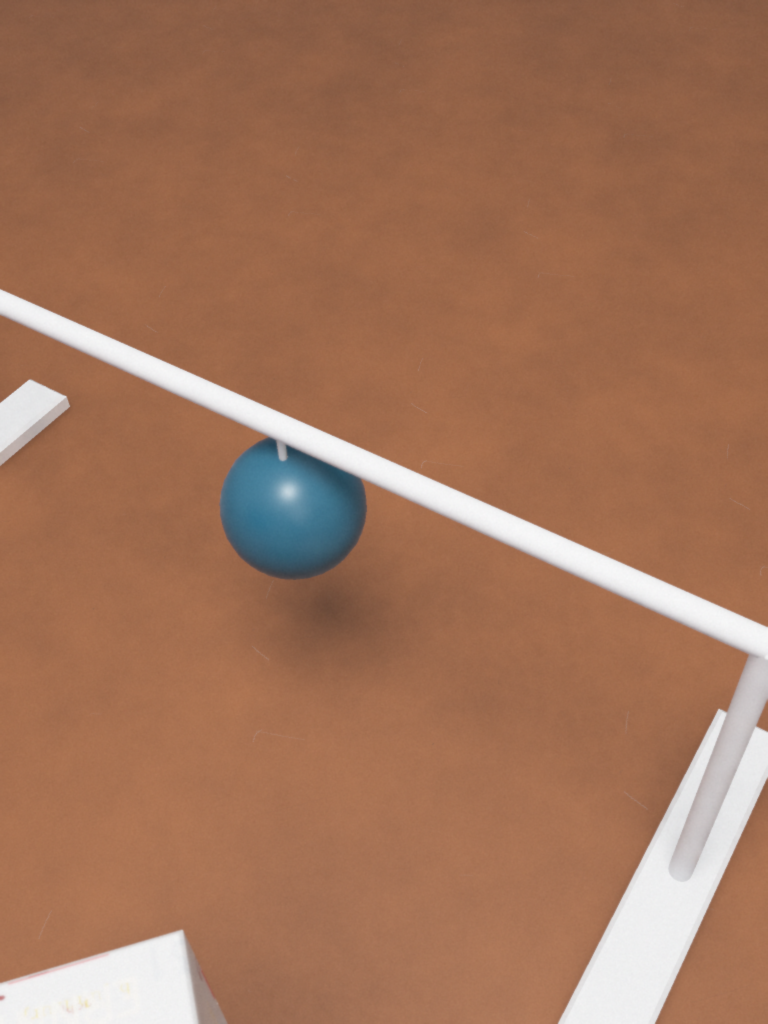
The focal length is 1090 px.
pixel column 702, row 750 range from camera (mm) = 474
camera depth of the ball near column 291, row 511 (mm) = 394
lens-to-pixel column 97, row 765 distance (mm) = 494
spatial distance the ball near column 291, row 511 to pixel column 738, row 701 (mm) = 165
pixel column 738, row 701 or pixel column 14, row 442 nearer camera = pixel column 738, row 701
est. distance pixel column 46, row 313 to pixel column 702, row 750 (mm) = 330
